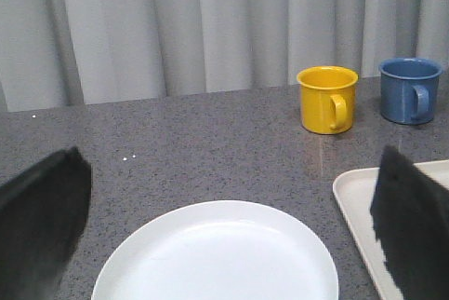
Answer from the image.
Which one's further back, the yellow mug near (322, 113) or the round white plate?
The yellow mug.

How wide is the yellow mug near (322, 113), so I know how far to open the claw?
Approximately 6.7cm.

